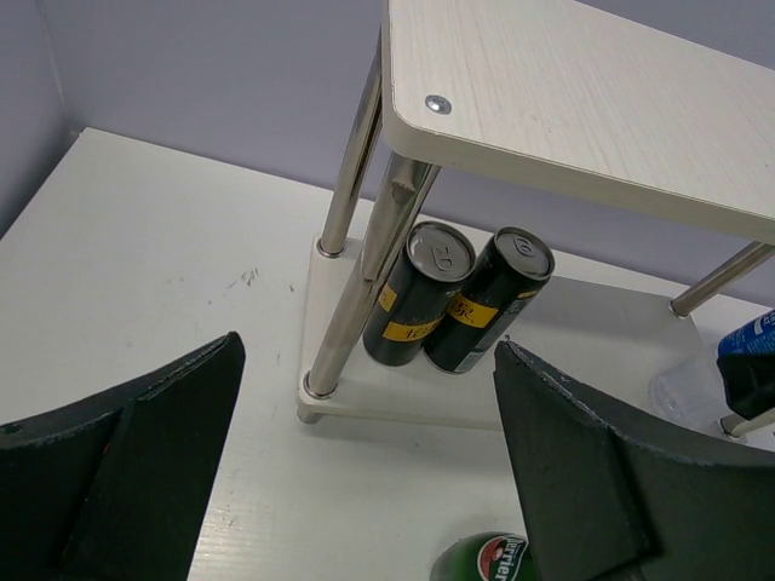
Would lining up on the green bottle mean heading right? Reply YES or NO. YES
